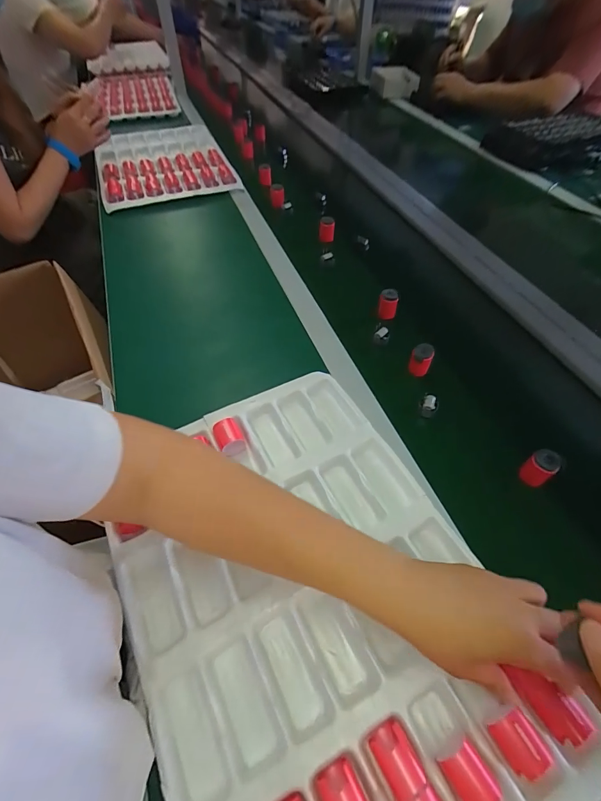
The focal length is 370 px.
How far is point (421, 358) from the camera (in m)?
0.527
